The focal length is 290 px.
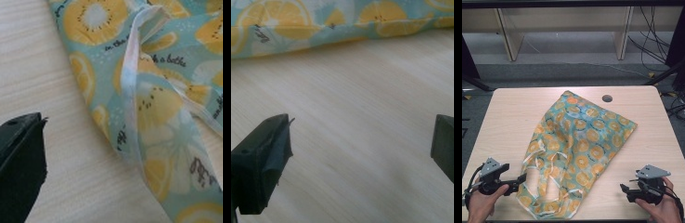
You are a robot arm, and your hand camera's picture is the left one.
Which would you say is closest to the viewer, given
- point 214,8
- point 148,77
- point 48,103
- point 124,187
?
point 148,77

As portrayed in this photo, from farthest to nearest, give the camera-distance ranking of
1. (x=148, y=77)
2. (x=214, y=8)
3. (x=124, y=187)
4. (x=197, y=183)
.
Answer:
(x=214, y=8) → (x=124, y=187) → (x=148, y=77) → (x=197, y=183)

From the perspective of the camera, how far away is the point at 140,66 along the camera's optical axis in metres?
0.134

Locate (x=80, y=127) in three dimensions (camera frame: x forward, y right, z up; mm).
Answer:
(167, -17, -9)

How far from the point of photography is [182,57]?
0.606 ft

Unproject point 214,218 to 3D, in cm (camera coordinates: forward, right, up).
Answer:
(9.2, 3.3, -3.5)

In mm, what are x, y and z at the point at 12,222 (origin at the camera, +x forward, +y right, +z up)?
(77, -25, -29)

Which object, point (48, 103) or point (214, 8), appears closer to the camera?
point (48, 103)

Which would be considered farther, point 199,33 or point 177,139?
point 199,33

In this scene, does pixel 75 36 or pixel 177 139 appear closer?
pixel 177 139

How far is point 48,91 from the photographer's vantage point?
0.180 metres

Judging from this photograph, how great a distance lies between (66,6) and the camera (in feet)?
0.643

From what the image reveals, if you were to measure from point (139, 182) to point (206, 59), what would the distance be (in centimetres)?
9.0

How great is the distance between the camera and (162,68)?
186 mm

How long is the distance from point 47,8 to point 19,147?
0.176 m

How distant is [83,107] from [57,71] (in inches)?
1.31

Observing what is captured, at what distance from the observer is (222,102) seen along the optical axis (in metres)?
0.157

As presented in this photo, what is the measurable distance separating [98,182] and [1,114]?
0.067 meters

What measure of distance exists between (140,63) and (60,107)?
61 mm

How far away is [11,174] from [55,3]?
6.31 inches

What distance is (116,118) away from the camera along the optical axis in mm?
139

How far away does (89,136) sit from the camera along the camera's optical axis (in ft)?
0.537

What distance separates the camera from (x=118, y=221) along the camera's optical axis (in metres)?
0.138
